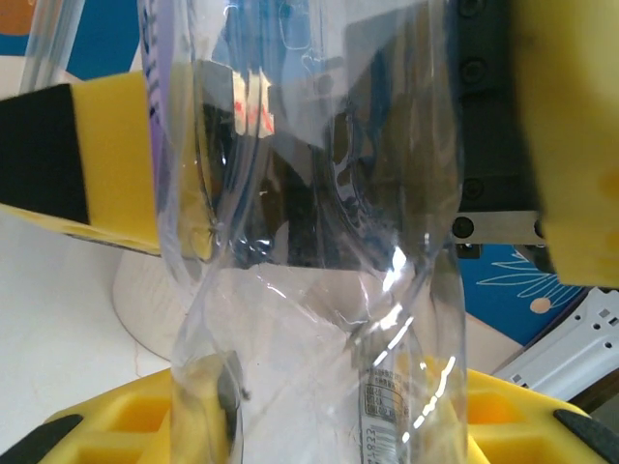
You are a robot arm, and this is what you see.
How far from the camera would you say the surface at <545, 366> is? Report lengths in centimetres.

The depth is 62.9 cm.

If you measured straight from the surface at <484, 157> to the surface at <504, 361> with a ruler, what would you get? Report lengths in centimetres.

I get 76.9 cm.

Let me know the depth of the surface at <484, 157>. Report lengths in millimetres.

Roughly 91 mm.

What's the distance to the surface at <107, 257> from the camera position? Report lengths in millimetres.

About 524 mm.

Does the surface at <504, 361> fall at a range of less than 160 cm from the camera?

yes

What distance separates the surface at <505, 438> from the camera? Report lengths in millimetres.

It's roughly 57 mm from the lens.

